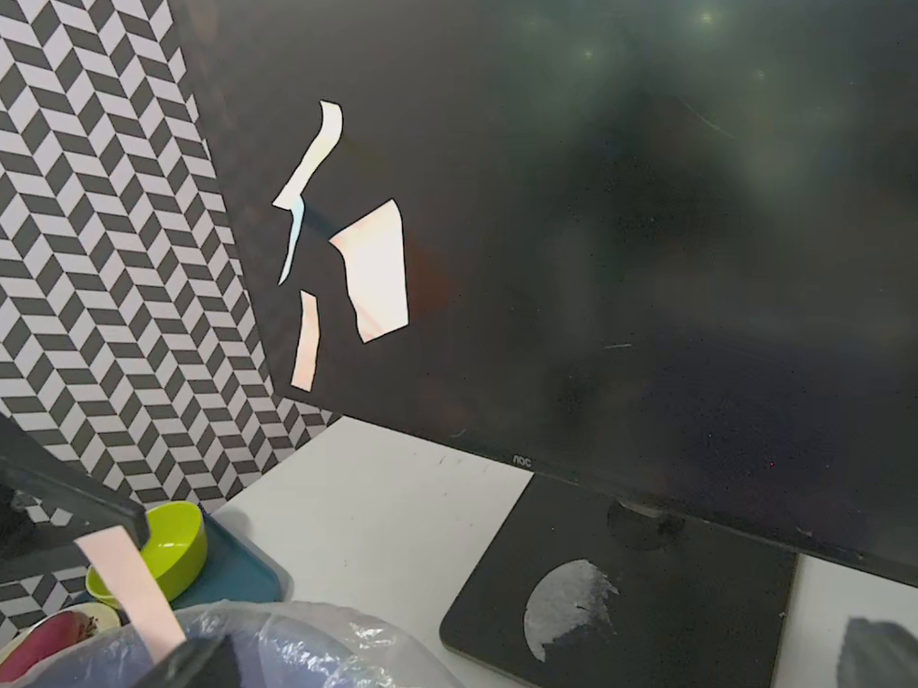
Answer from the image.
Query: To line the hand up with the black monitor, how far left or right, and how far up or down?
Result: The move is 12.7 centimeters right and 3.1 centimeters up.
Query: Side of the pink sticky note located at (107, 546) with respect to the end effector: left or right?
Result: Left!
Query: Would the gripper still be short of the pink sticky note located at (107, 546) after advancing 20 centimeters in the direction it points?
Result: No.
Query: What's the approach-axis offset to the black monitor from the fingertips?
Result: 16.3 centimeters forward.
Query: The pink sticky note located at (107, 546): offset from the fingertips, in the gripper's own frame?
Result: The fingertips will meet the pink sticky note located at (107, 546) after a gripper-frame move of 12.3 centimeters left, 7.2 centimeters down and 8.2 centimeters forward.
